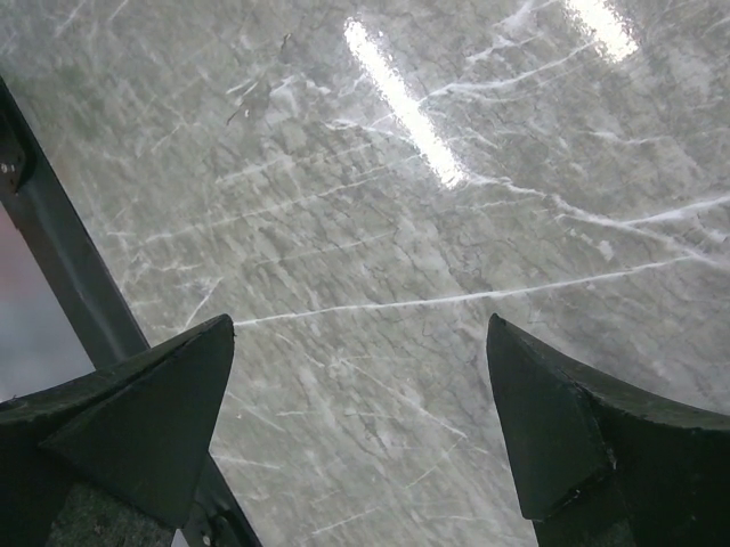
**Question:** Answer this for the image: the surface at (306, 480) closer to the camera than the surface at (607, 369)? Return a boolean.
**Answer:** False

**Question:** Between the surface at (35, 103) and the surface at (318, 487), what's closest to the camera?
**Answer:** The surface at (318, 487).

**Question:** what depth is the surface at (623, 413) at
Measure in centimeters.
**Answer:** 7.1 cm.

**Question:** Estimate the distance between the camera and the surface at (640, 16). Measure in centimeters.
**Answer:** 17.5 cm.

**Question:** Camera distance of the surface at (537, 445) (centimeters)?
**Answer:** 10.2 cm.

